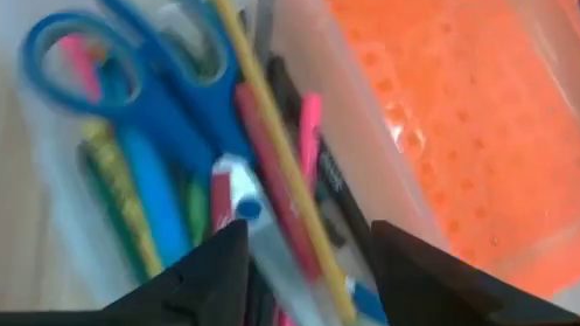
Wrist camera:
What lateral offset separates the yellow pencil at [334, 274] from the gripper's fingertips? 0.5 in to the right
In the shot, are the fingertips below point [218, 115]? yes
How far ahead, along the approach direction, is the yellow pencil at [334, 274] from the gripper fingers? 1.3 in
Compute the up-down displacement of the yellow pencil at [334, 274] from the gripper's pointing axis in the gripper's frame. 1.5 in down
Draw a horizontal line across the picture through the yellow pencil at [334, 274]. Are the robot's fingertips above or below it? above
